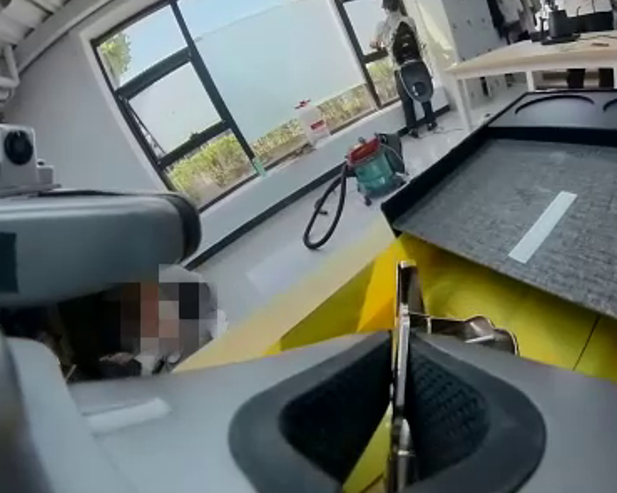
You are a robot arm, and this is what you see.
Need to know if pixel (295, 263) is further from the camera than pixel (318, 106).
no

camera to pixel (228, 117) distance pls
Roughly 7.60 m from the viewpoint.

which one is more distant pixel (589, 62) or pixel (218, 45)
My answer is pixel (218, 45).

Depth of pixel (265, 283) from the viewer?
I'd estimate 5.92 m.

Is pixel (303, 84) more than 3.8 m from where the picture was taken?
yes

